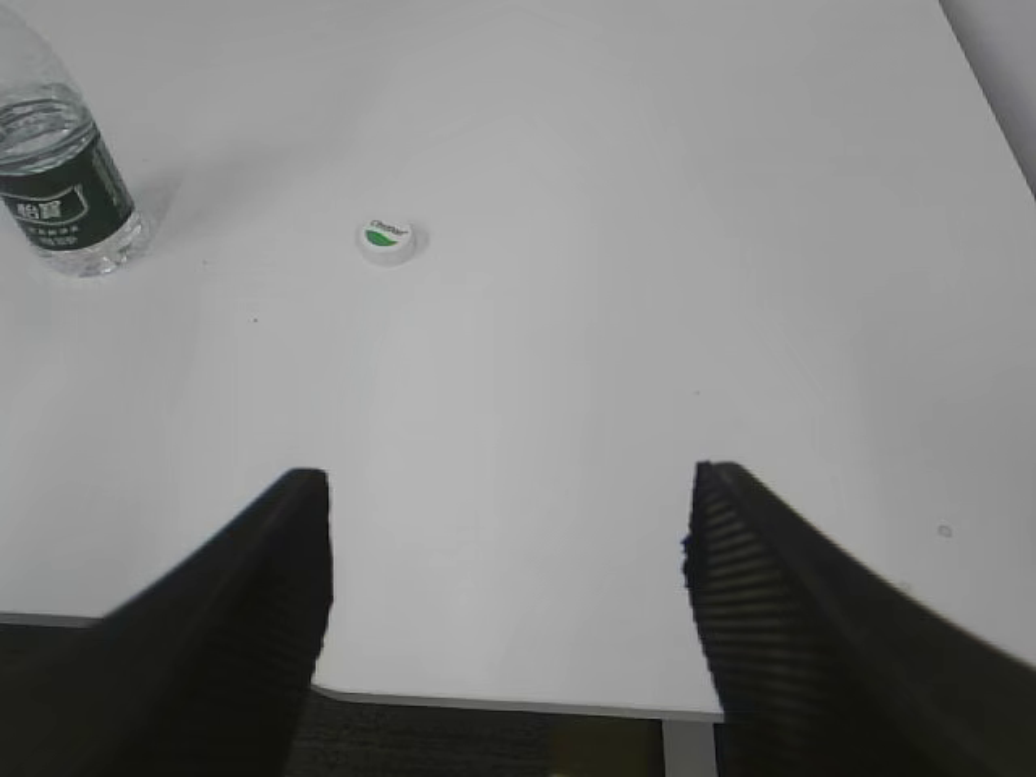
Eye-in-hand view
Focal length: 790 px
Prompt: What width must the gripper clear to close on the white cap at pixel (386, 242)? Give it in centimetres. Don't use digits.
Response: three centimetres

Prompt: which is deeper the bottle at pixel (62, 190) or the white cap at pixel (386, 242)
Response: the white cap

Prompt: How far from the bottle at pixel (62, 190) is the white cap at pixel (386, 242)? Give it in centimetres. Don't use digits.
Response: seventeen centimetres

